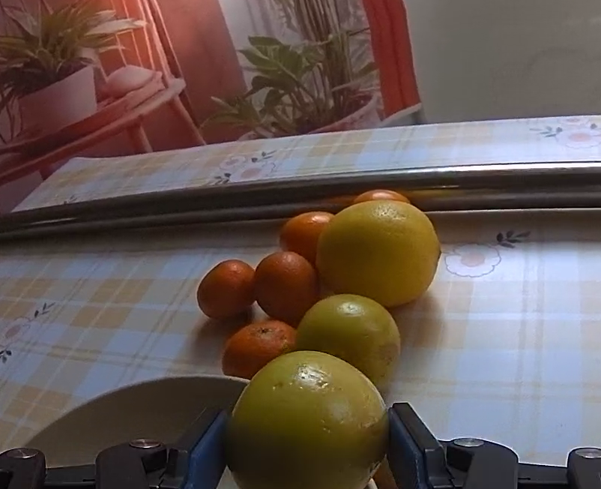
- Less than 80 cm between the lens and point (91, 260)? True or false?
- true
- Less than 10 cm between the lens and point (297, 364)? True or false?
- false
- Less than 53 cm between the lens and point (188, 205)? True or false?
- true
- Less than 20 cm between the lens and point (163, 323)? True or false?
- false
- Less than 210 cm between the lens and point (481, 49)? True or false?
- true
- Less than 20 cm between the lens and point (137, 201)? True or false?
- false
